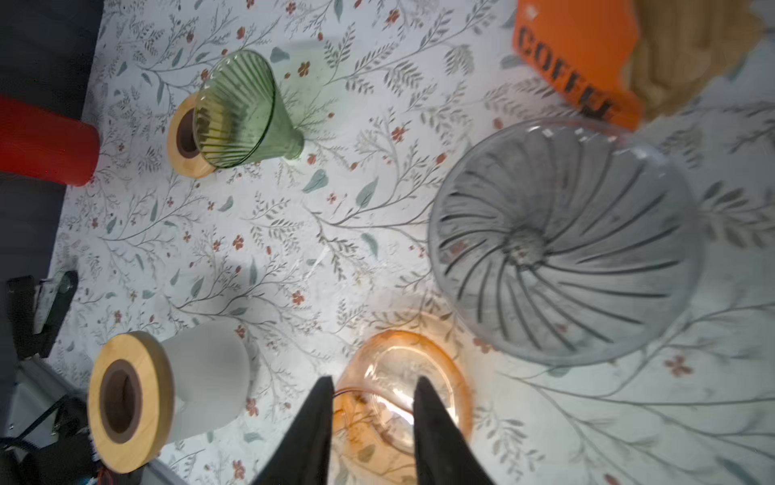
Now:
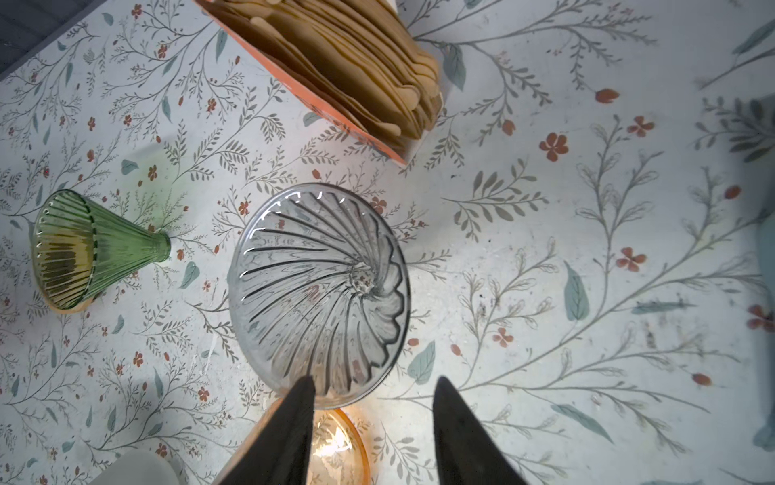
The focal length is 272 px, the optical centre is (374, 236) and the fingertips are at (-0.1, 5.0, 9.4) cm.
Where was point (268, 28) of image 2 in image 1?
out of view
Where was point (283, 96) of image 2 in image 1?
[484, 28]
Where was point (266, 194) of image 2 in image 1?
[428, 127]
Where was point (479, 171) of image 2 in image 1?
[718, 181]
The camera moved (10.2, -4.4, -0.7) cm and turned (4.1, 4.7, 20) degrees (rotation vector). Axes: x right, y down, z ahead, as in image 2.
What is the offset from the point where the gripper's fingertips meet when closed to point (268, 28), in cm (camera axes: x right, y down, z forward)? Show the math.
In image 1: out of view, so can't triangulate
Depth by eye ≈ 13.5 cm
Right of the camera ≈ -5.3 cm
Down from the camera ≈ -9.7 cm
From the fingertips = (right, down, depth) - fingertips = (-5.3, -9.7, 13.5) - (-0.1, 5.0, 9.4) = (-5.2, -14.7, 4.1) cm
If I closed now, would that point be between the fingertips? no
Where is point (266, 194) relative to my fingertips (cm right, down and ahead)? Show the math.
In image 1: (428, 127)
Lens distortion: small
With the camera's turn undone = (428, 127) rotated by (-4.1, -4.7, -20) degrees = (369, 142)
Disparity in x = 369 - 266 = 103 px
Pixels from centre = 369 - 374 = -5 px
Depth = (focal length · move right - pixels from centre · move ahead) / disparity = (272 · 10.2 - (-5) · (-0.7)) / 103 = (2774.4 - 3.5) / 103 = 2770.9 / 103 = 26.9 cm
Right of the camera ≈ -10.7 cm
Down from the camera ≈ -3.9 cm
From the fingertips = (right, down, depth) - fingertips = (-10.7, -3.9, 26.9) - (-0.1, 5.0, 9.4) = (-10.6, -8.9, 17.5) cm
If I closed now, would that point be between the fingertips? no
